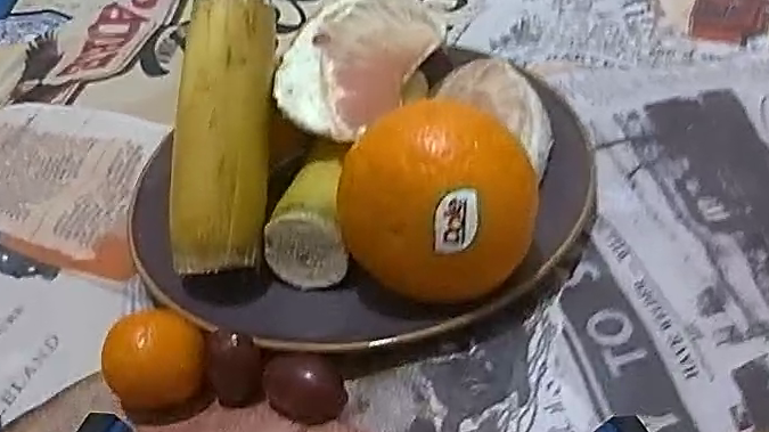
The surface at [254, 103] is 0.06 meters above the bed.
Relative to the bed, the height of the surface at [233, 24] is 0.08 meters.
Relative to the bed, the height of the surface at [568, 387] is 0.00 meters.
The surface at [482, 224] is 0.04 meters above the bed.
